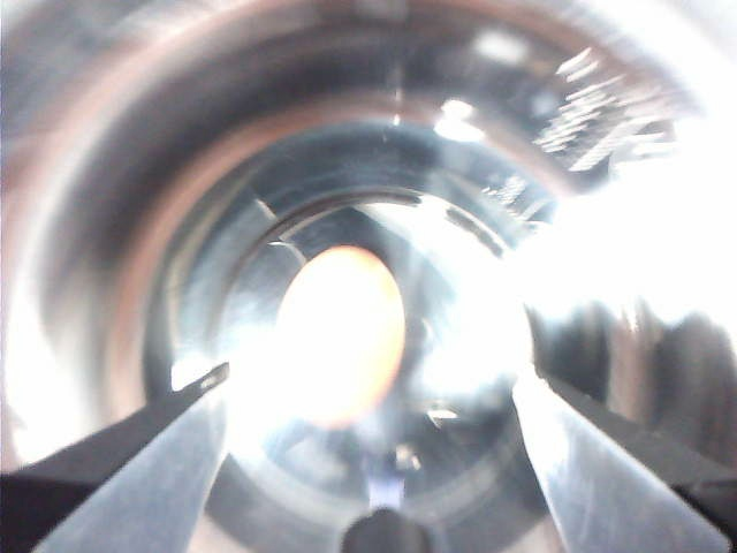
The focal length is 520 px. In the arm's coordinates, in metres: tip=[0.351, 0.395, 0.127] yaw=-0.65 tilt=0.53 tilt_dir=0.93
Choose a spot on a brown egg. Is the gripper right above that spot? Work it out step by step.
Brown egg: at (341, 311)
Going straight down, the gripper lands at: (376, 372)
Offset right in the image ≈ -0.011 m
Offset up in the image ≈ 0.018 m
Image right, in the arm's axes = (cos(yaw), sin(yaw)) = (cos(-0.65), sin(-0.65)) = (0.796, -0.605)
Image up, in the arm's axes = (-sin(yaw), cos(yaw)) = (0.605, 0.796)
Move = offset right × image right + offset up × image up = -0.011 × (0.796, -0.605) + 0.018 × (0.605, 0.796) = (0.002, 0.021) m
New position = tip + move = (0.351, 0.395) + (0.002, 0.021) = (0.353, 0.416) m
Distance to move = √(0.002² + 0.021²) = 0.021 m
Lined up (within 0.02 m)? 0.021 ≥ 0.02, so no
